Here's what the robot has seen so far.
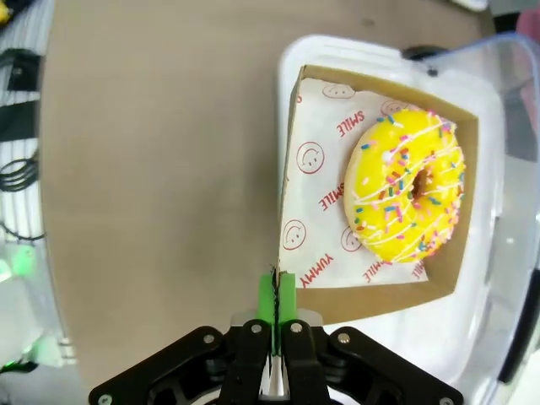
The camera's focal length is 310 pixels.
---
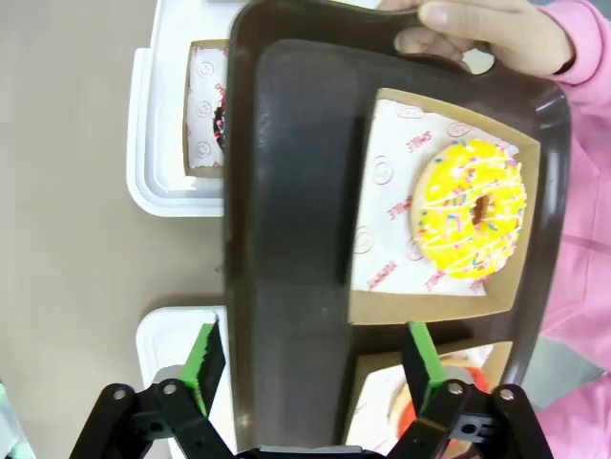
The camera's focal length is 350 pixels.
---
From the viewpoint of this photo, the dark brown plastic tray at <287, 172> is 19cm away.
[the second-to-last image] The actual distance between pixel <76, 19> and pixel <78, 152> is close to 15cm.
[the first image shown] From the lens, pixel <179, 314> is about 30cm away.
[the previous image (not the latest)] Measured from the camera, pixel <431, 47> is 23cm away.
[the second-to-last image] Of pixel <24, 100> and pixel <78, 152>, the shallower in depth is pixel <78, 152>.
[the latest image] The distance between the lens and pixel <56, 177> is 32cm.
